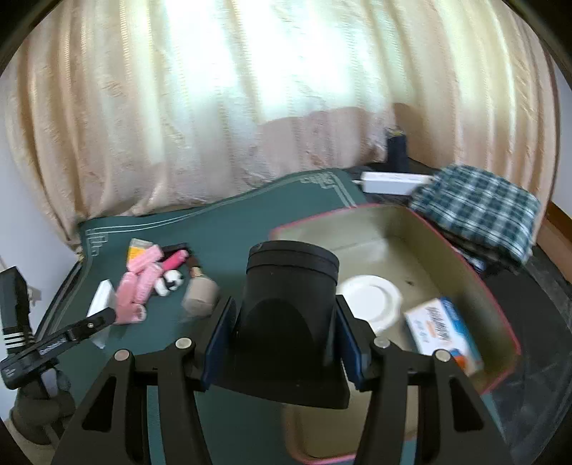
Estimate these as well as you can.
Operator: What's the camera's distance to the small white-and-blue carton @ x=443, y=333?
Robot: The depth is 5.6 in.
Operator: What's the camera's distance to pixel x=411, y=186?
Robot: The depth is 14.2 in.
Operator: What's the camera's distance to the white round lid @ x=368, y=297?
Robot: The depth is 7.8 in.
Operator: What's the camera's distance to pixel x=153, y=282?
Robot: The depth is 11.7 in.
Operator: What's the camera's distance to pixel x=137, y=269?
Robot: The depth is 13.2 in.
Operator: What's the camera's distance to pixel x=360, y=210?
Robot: The depth is 10.6 in.
